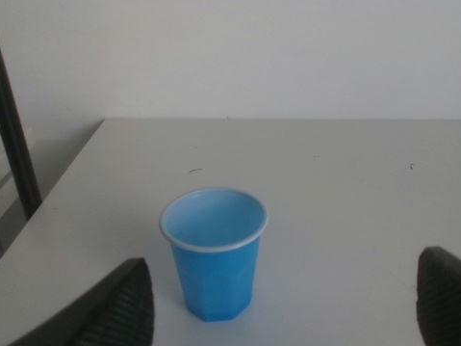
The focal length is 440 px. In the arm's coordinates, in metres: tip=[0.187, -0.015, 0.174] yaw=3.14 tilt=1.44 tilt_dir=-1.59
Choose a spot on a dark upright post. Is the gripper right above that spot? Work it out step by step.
Dark upright post: pixel (5, 105)
Spot straight below the gripper: below the picture
Error right in the picture: about -0.245 m
Error up in the picture: about 0.296 m
Picture right, in the arm's axes = (cos(yaw), sin(yaw)) = (cos(3.14), sin(3.14)) = (-1.000, 0.002)
Picture up, in the arm's axes = (-sin(yaw), cos(yaw)) = (-0.002, -1.000)
Move = error right * picture right + error up * picture up = -0.245 * (-1.000, 0.002) + 0.296 * (-0.002, -1.000) = (0.244, -0.296) m
New position = tip + move = (0.187, -0.015) + (0.244, -0.296) = (0.431, -0.311) m
Length of the move = sqrt(0.244^2 + (-0.296)^2) = 0.384 m
Lined up (within 0.02 m)? 0.384 >= 0.02, so no
